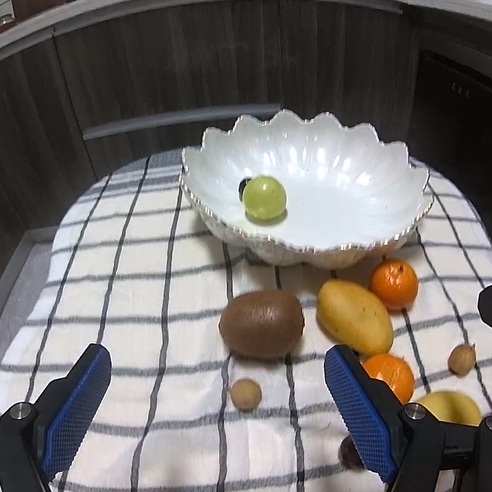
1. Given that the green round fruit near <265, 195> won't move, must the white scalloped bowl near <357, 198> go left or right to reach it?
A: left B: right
A
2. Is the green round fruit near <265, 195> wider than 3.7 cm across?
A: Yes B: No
A
